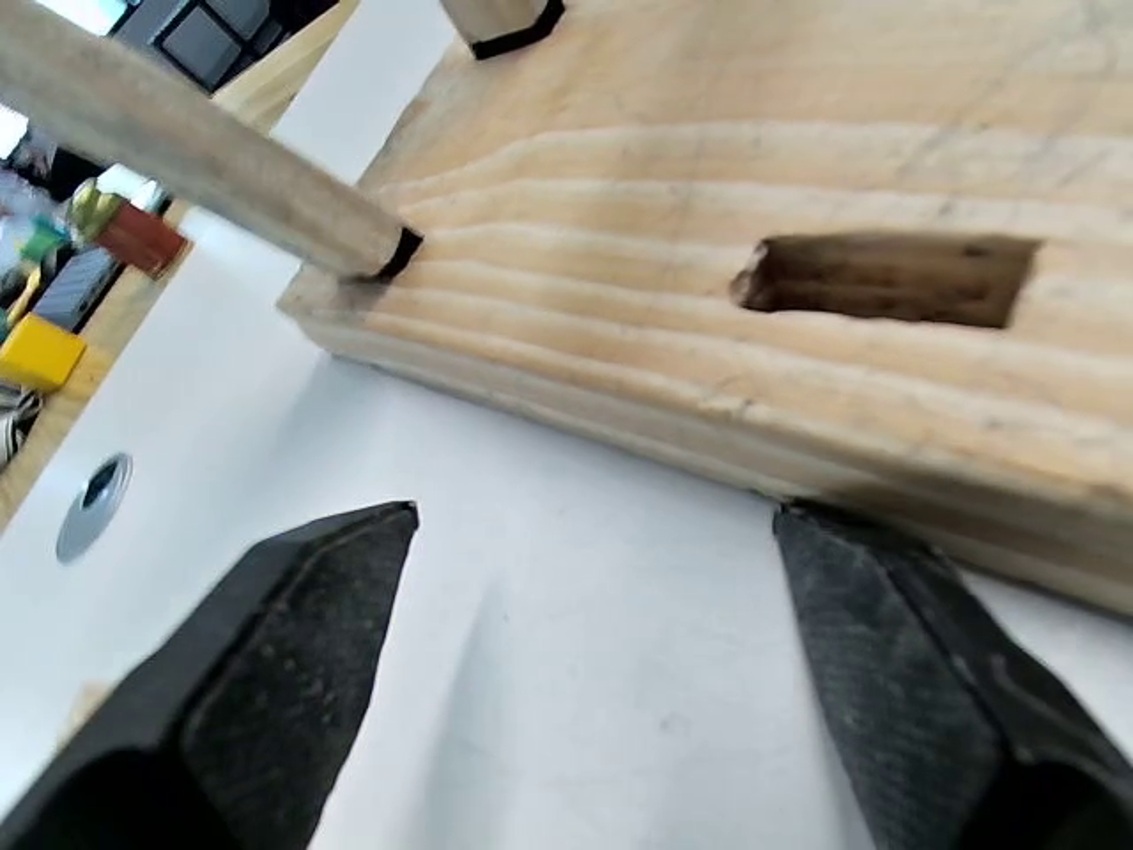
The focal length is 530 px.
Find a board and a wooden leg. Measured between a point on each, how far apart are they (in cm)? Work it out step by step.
Board: pixel (769, 247), depth ≈ 8.9 cm
Wooden leg: pixel (100, 96), depth ≈ 10.8 cm
Difference in the image plane ≈ 13.6 cm
Depth difference = 10.8 - 8.9 = 1.9 cm
Total distance = √(difference in the image plane² + depth difference²) = √(13.6² + 1.9²) = 13.7 cm
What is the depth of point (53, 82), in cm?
10.3
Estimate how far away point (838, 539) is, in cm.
7.3
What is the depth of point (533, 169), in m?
0.138
